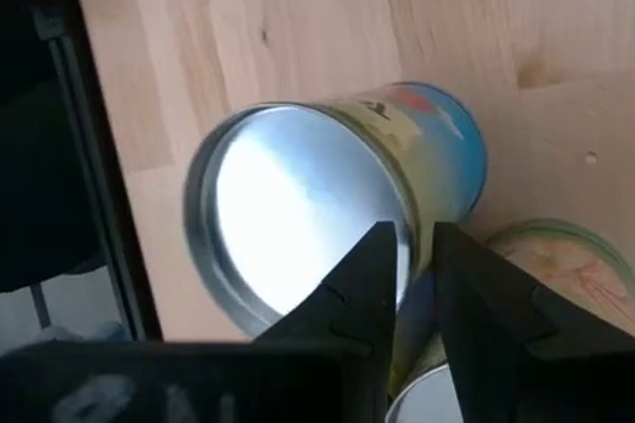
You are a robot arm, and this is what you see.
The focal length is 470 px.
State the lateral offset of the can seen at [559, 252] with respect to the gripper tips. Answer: That's 5.0 centimeters right.
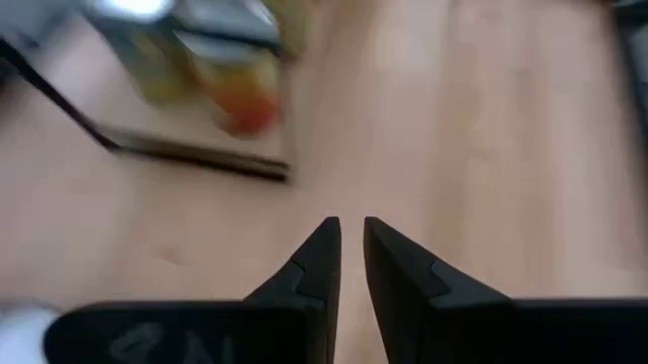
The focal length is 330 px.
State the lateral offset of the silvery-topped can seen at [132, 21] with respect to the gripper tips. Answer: That's 15.0 centimeters left.
